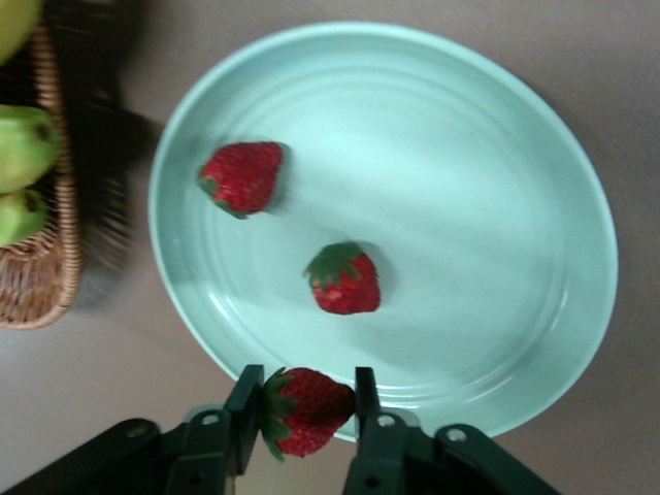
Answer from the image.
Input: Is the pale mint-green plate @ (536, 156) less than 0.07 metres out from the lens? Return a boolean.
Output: False
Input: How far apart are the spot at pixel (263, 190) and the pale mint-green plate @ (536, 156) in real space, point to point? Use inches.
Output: 4.2 inches
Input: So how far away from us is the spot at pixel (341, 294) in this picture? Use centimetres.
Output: 16.8 centimetres
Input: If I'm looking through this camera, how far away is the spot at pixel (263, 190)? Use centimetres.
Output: 17.1 centimetres
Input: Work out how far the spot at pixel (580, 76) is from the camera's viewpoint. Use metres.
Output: 0.135 metres
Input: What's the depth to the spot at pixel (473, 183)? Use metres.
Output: 0.157 metres
